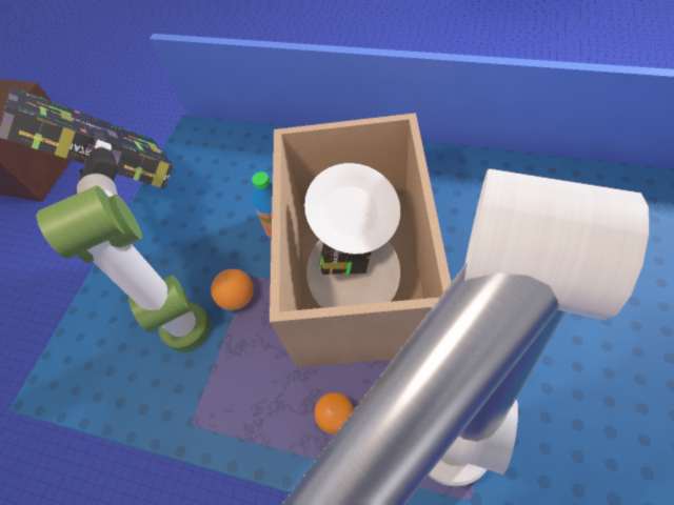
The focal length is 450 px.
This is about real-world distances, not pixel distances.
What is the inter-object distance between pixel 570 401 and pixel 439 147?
1.973 feet

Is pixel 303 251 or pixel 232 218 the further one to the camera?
pixel 232 218

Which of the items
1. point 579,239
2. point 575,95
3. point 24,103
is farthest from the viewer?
point 575,95

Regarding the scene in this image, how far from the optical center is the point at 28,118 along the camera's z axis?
748 mm

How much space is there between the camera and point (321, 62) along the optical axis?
99.6cm

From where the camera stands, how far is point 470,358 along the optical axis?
1.019 ft

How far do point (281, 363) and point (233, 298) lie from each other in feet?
0.494

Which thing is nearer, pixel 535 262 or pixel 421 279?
pixel 535 262

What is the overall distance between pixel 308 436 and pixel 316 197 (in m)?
0.407

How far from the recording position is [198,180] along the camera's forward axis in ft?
3.566

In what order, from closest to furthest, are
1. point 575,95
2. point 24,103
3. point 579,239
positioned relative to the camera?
point 579,239 → point 24,103 → point 575,95

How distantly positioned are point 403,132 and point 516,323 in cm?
59.6

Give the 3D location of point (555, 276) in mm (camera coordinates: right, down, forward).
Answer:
(145, 16, 301)

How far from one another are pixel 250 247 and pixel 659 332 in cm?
78.7

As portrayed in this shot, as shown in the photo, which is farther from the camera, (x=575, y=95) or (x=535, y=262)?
(x=575, y=95)

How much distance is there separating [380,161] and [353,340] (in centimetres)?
37.6

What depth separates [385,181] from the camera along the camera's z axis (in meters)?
0.805

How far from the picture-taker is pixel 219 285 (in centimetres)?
84.7

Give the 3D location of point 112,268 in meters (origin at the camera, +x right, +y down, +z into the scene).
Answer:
(-0.318, 0.023, 0.641)

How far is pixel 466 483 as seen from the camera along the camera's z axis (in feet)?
2.217

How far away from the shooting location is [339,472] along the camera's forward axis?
0.326m

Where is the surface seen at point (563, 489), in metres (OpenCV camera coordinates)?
(0.344, 0.360, 0.687)

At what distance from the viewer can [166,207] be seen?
3.454 feet
